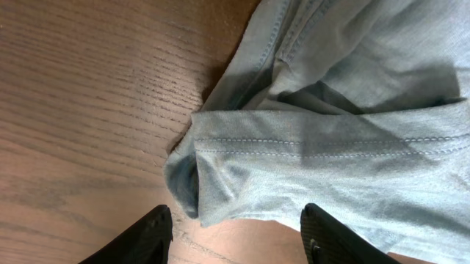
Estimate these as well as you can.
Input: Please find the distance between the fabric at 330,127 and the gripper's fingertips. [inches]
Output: I estimate 2.8in.
